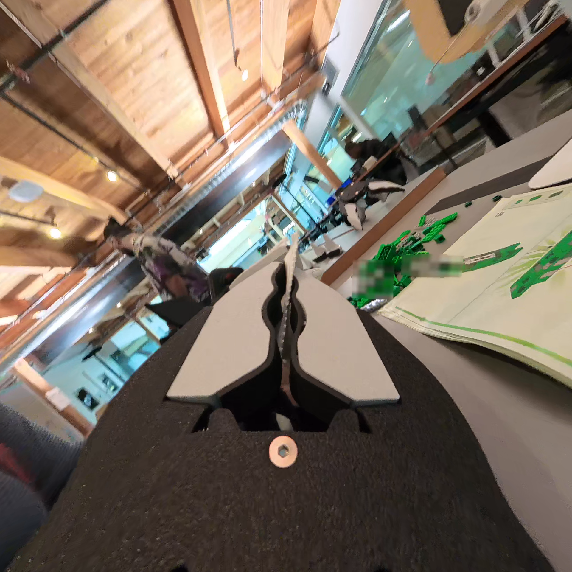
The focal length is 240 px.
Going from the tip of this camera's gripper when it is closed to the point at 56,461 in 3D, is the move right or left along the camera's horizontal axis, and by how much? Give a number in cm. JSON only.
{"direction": "left", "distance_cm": 25.6}

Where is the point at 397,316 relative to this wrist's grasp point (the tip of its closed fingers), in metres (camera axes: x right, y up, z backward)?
(0.109, -0.040, -0.093)

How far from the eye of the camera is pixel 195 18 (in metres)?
2.389

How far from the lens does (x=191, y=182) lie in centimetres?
493.9

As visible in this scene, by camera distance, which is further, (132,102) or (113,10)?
(132,102)

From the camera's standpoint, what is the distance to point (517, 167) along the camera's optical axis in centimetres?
30.9

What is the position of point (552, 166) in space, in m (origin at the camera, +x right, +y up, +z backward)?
(0.271, 0.122, -0.244)

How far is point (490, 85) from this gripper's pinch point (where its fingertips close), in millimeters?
2053

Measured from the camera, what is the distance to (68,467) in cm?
27.3

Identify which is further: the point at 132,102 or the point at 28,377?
the point at 28,377

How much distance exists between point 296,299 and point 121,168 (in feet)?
15.884

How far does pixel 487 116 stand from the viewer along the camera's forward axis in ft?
5.536

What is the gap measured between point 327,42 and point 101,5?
419.6 cm

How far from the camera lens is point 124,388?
0.065 meters

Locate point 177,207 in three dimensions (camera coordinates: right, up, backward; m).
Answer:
(-2.073, 1.505, -4.582)

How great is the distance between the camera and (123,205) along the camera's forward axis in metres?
4.489

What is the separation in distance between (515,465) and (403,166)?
3.765 metres

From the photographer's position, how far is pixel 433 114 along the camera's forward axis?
401.3 cm

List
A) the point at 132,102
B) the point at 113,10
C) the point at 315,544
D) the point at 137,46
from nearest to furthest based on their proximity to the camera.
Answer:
the point at 315,544 → the point at 113,10 → the point at 137,46 → the point at 132,102

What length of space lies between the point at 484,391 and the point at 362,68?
5934mm

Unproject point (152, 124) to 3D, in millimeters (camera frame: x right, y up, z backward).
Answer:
(-1954, 2358, -3501)

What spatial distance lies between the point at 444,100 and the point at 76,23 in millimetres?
4581

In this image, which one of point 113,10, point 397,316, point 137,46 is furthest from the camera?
point 137,46

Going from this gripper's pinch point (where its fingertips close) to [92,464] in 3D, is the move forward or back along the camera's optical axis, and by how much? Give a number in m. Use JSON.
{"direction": "back", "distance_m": 0.093}

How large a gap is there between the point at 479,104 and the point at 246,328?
209.5 cm

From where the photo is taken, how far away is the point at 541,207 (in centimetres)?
20.7
